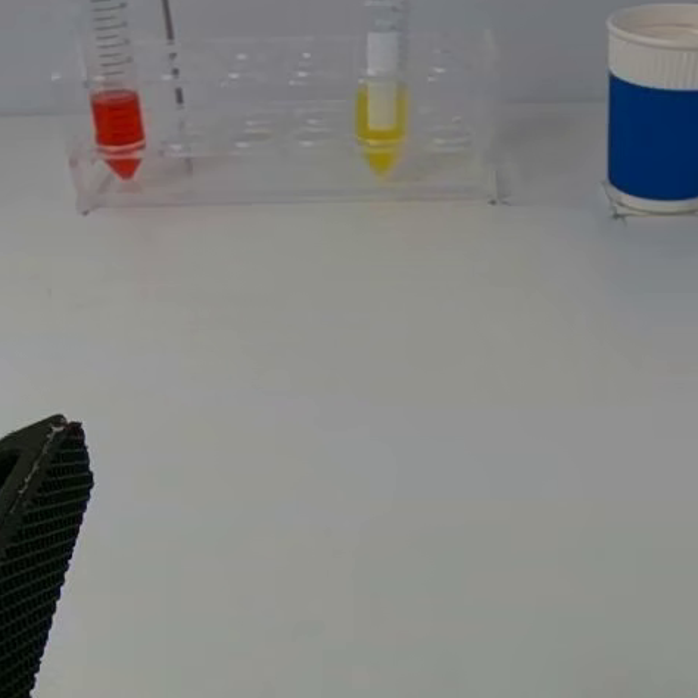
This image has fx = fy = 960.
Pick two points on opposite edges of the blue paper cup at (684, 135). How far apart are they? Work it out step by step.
Physical size ≈ 10.9 cm
Endpoints: (684, 213), (686, 5)
Apparent size = sqrt((686 - 684)^2 + (213 - 5)^2) = 208 px
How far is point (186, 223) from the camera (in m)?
0.522
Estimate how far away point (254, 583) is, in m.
0.305
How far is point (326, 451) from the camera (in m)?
0.358
